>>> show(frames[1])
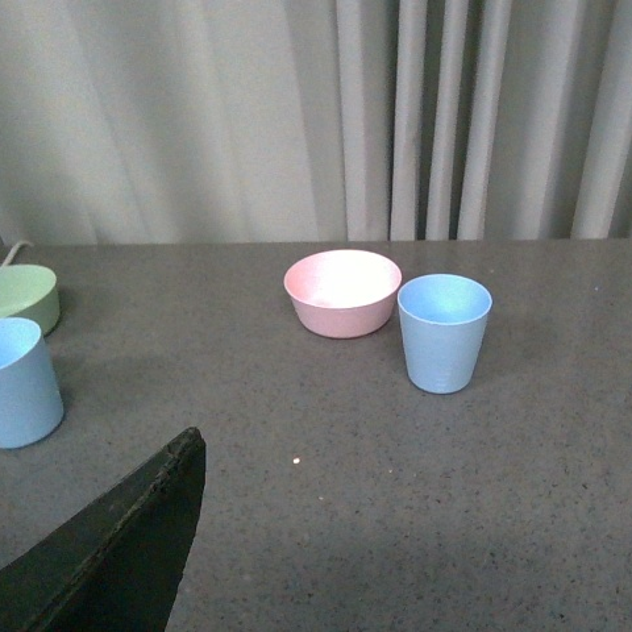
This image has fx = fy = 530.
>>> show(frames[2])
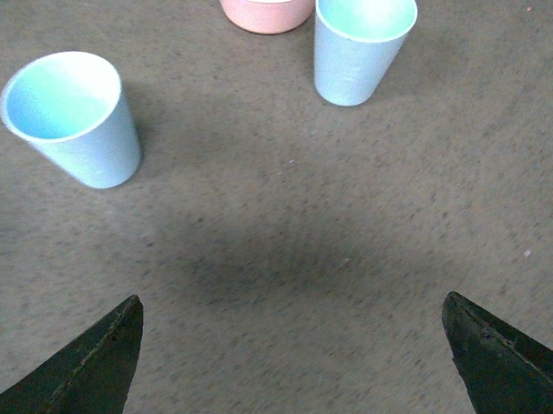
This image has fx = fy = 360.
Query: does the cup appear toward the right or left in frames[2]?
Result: left
